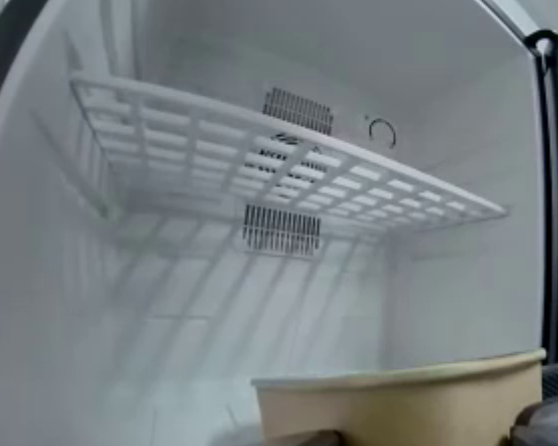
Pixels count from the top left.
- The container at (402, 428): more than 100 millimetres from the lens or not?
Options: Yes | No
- No
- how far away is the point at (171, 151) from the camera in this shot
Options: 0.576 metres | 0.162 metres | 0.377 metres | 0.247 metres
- 0.247 metres
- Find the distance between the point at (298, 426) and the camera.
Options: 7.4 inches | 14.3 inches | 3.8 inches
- 3.8 inches
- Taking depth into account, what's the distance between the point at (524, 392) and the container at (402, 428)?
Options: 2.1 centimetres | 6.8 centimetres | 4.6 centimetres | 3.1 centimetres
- 4.6 centimetres
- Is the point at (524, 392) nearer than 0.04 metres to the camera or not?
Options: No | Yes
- No
